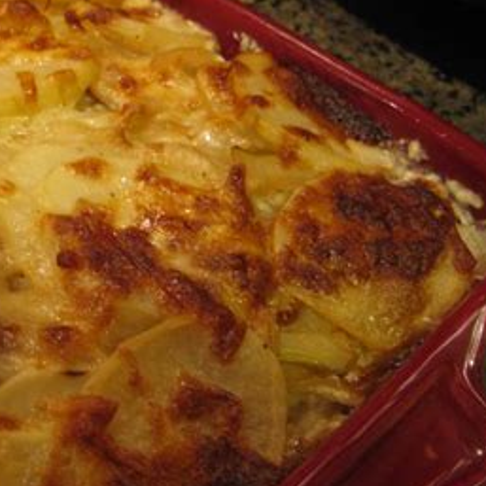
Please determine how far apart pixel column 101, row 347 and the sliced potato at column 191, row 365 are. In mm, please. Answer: Approximately 28 millimeters.
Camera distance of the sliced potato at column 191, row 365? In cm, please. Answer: Approximately 40.5 centimeters.
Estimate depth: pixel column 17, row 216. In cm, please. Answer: Approximately 43.8 centimeters.
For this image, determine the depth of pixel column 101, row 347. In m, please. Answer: Approximately 0.412 meters.
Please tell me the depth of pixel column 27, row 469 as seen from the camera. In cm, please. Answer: Approximately 38.0 centimeters.
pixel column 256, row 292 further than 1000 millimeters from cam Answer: No.
